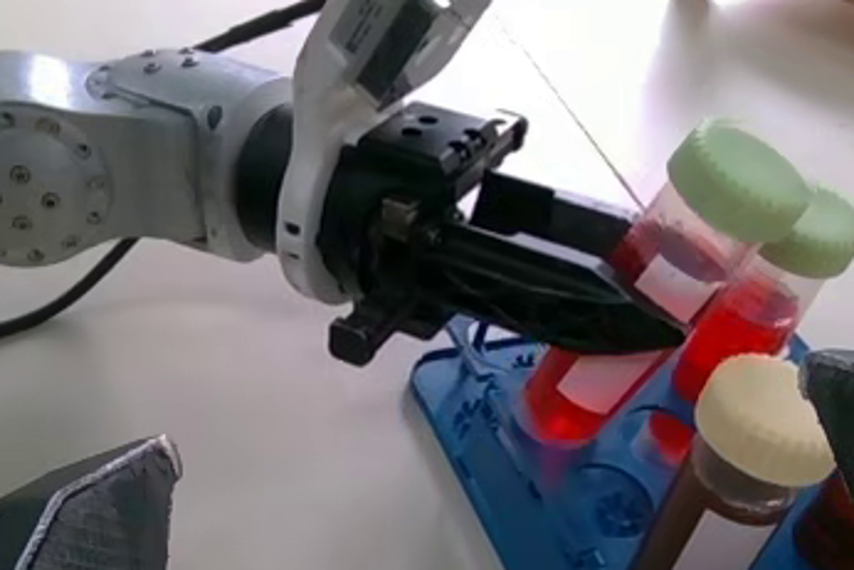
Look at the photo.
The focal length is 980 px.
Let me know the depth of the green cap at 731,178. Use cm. 24.4
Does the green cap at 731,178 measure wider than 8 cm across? no
